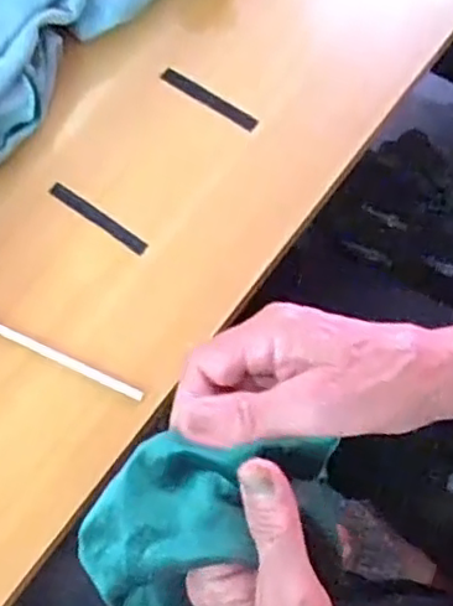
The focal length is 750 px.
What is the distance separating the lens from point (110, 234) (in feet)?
1.571

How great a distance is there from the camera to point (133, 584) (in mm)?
331

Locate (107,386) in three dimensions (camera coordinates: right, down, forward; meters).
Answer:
(-0.069, 0.049, 0.430)

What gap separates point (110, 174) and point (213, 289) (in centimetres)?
10.0

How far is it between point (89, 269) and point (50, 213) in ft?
0.148

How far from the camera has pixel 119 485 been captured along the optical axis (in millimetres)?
345

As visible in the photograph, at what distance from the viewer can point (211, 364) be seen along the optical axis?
0.352 metres

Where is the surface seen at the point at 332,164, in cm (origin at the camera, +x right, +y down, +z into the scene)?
(6.6, -8.4, 49.9)

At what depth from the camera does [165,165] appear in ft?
1.642

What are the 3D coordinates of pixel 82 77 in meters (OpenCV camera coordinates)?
(-0.097, -0.146, 0.534)

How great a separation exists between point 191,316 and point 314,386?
179mm

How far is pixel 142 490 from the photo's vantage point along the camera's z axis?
341 mm

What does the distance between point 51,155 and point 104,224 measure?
0.197 feet

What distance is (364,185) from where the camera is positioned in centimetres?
87.7

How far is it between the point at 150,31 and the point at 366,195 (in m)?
0.391

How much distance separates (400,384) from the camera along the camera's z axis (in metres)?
0.320

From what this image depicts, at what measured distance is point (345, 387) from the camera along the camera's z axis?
0.315 metres
